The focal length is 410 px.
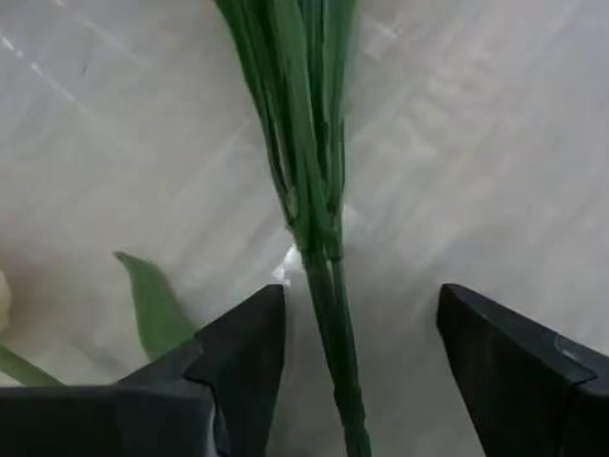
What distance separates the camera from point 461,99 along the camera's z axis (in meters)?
0.114

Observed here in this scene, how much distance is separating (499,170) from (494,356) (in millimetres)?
56

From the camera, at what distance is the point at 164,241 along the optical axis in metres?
0.117

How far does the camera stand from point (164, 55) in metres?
0.124

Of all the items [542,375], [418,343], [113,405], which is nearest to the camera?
[113,405]

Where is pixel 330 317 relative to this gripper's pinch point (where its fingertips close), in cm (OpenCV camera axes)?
(-0.9, 0.4, 0.1)

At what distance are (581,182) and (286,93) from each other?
8.4 cm

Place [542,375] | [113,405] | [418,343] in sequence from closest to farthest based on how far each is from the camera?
[113,405]
[542,375]
[418,343]

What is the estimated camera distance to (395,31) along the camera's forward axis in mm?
119

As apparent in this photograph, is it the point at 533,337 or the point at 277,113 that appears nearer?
the point at 533,337

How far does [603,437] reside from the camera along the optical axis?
5.0cm

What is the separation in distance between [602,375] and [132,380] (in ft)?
0.228

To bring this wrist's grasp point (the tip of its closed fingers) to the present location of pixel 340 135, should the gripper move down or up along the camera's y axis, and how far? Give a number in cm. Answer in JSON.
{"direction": "up", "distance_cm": 4.6}

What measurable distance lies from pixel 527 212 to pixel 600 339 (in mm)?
38

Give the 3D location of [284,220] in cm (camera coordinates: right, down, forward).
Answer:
(-0.5, -0.2, 11.5)

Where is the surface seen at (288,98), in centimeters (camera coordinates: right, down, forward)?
(-0.4, -3.4, 11.0)

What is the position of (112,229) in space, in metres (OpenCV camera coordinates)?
(-0.054, 0.000, 0.119)

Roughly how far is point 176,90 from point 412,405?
0.361ft

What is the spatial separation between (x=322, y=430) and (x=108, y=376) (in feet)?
0.198

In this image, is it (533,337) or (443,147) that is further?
(443,147)

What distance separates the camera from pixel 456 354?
0.093 metres

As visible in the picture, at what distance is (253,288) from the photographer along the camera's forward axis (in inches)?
4.45

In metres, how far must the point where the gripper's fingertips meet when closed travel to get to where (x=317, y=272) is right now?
0.015

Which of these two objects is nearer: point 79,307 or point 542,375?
point 542,375

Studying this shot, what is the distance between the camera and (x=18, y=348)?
0.386 ft

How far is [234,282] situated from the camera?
0.114 metres

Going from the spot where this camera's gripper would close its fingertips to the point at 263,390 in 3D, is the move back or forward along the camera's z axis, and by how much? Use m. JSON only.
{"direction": "back", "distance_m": 0.024}
